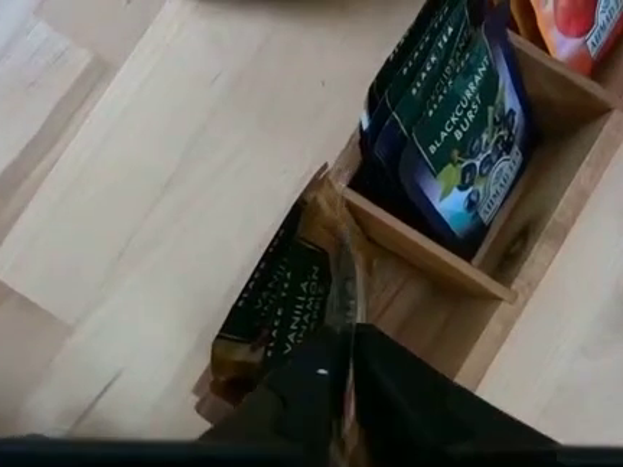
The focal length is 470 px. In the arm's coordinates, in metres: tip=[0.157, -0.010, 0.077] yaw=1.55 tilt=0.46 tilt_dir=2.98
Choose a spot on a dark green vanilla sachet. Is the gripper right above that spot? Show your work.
Dark green vanilla sachet: at (279, 306)
Where the gripper would land: (293, 331)
Error right in the image ≈ -0.010 m
Error up in the image ≈ 0.010 m
Image right, in the arm's axes = (cos(yaw), sin(yaw)) = (cos(1.55), sin(1.55)) = (0.021, 1.000)
Image up, in the arm's axes = (-sin(yaw), cos(yaw)) = (-1.000, 0.021)
Move = error right × image right + error up × image up = -0.010 × (0.021, 1.000) + 0.010 × (-1.000, 0.021) = (-0.010, -0.010) m
Goal = tip + move = (0.157, -0.010) + (-0.010, -0.010) = (0.147, -0.020) m
Length of the move = √((-0.010)² + (-0.010)²) = 0.014 m
Lined up (within 0.02 m)? 0.014 < 0.02, so yes
